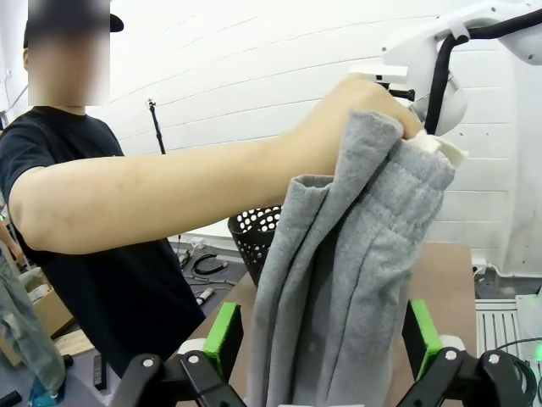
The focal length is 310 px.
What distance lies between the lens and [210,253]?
8.845 ft

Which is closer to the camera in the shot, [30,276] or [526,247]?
[526,247]

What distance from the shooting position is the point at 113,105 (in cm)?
245.3

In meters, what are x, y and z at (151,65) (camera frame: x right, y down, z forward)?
(-0.934, -1.107, 2.086)

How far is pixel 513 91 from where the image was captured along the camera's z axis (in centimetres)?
111.9

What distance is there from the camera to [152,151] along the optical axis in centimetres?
247.4

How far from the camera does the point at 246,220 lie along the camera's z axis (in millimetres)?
766

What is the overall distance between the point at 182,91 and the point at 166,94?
174 millimetres

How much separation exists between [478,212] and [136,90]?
2.654 metres

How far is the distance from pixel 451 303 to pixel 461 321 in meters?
0.059

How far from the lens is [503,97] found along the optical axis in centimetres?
116.8

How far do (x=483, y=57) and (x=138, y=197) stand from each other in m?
1.671

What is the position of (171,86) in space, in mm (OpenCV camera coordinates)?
(-742, -907, 2082)

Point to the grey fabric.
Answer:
(340, 279)

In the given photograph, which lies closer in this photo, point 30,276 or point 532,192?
point 532,192

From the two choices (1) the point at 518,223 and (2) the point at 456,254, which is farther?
(1) the point at 518,223

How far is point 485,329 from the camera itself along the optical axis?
1.949 feet

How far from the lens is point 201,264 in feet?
8.410
